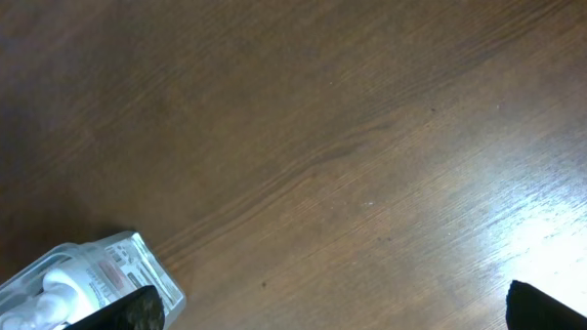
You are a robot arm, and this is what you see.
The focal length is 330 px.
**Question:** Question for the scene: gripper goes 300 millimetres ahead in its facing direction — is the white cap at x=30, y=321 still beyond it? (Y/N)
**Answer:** N

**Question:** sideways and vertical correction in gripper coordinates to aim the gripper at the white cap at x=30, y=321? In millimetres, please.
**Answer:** Go 244 millimetres left and 148 millimetres down.

